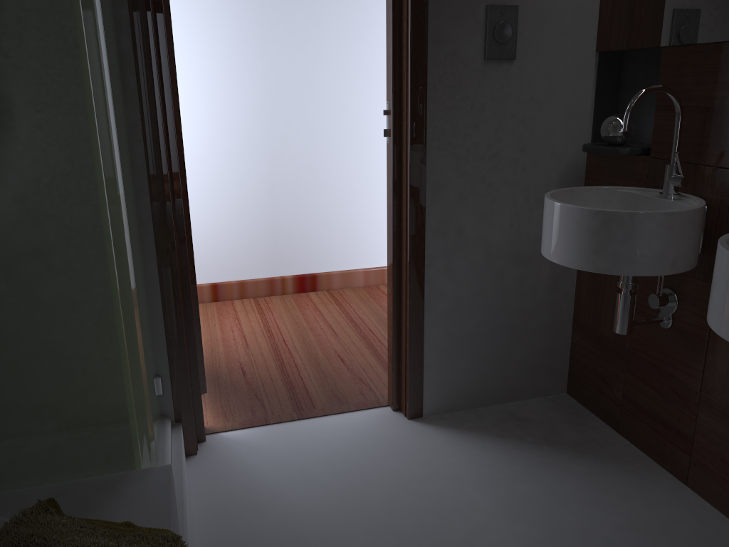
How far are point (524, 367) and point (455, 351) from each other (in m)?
0.31

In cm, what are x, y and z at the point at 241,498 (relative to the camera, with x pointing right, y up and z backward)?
(-37, -67, -189)

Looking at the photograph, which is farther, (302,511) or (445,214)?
(445,214)

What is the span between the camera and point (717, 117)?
167cm

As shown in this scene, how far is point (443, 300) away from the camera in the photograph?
222 centimetres

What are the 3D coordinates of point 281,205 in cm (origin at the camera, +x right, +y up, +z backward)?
(-47, 38, -357)

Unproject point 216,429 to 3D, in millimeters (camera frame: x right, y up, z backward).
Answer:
(-531, -559, -2257)

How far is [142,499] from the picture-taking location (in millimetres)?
1166

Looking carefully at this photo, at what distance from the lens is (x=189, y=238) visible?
2.08m

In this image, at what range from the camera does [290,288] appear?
3.69 m

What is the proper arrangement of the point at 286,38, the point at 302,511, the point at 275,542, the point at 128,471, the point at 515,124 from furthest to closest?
the point at 286,38, the point at 515,124, the point at 302,511, the point at 275,542, the point at 128,471

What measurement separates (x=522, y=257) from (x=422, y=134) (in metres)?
0.59

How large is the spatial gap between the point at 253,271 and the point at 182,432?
167 centimetres

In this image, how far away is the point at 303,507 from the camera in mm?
1843

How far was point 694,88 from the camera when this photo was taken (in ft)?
5.70

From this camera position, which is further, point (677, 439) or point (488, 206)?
point (488, 206)

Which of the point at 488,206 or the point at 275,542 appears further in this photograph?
the point at 488,206

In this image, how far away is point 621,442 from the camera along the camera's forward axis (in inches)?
84.5

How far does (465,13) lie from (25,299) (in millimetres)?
1509

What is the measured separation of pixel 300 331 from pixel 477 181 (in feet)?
4.49

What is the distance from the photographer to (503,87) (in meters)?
2.07

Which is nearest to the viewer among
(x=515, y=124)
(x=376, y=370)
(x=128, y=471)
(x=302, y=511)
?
(x=128, y=471)

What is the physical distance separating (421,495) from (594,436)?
702mm
